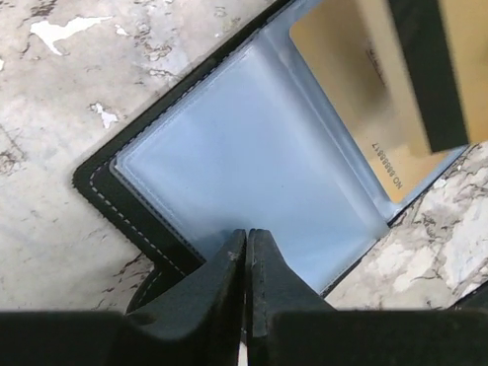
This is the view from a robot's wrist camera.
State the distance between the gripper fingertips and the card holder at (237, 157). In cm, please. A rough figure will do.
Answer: 3
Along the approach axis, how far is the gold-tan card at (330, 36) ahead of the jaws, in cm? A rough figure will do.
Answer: 5
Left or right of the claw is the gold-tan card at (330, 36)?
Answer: right
